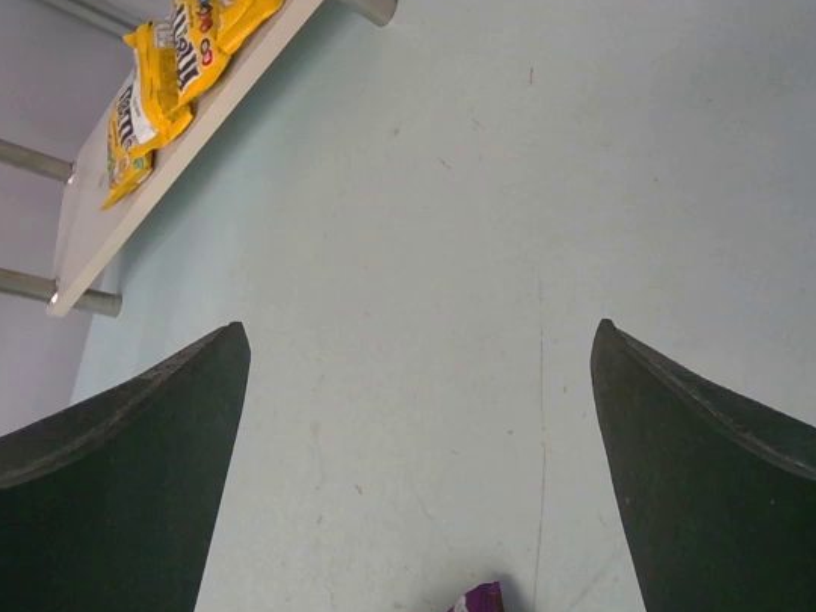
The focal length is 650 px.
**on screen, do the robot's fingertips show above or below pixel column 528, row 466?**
above

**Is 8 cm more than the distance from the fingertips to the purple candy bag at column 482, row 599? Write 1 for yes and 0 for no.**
0

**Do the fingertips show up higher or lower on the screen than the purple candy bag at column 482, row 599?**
higher

